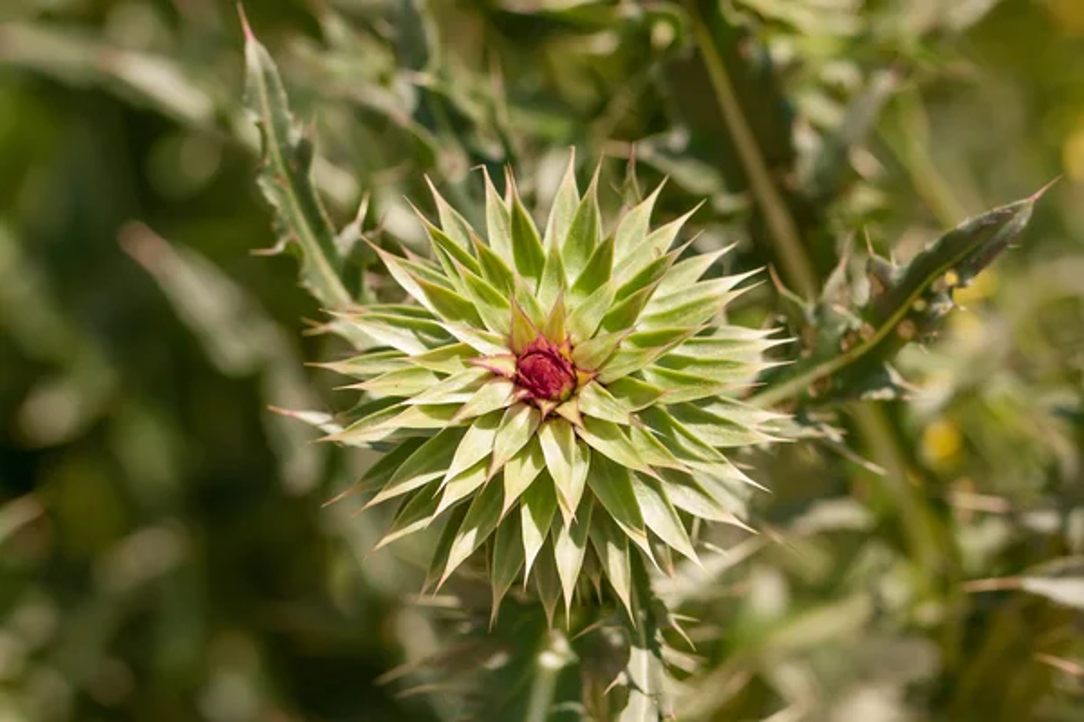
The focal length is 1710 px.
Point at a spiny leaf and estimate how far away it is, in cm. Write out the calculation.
Pixel: (291, 177)
Edges: (244, 26), (335, 307)
Apparent size = sqrt((335 - 244)^2 + (307 - 26)^2) = 295 px
True size: about 3.8 cm
Distance = focal length * true size / apparent size = 1710 * 3.8 / 295 = 22.0 cm
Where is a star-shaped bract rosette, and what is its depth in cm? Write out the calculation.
Pixel: (555, 394)
Edges: (335, 365), (768, 419)
Apparent size = sqrt((768 - 335)^2 + (419 - 365)^2) = 436 px
True size: about 4.8 cm
Distance = focal length * true size / apparent size = 1710 * 4.8 / 436 = 18.8 cm
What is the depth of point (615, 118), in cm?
26.4
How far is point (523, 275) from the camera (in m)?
0.194
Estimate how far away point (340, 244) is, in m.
0.215
